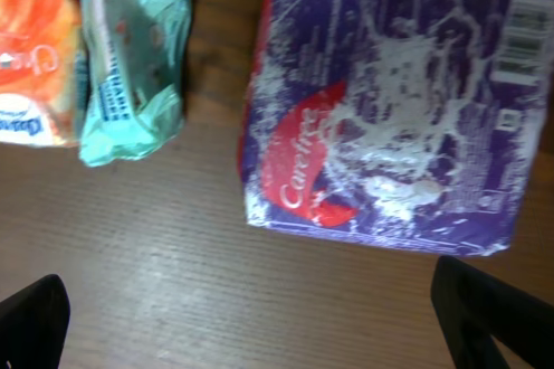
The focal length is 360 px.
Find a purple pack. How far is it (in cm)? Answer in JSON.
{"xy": [407, 51], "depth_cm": 13.5}
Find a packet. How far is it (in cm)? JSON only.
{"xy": [25, 66], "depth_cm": 16.5}
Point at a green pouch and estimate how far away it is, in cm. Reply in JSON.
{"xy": [136, 10], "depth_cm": 16.0}
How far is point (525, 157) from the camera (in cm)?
14.6
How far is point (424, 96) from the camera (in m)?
0.14
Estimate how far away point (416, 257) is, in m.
0.21
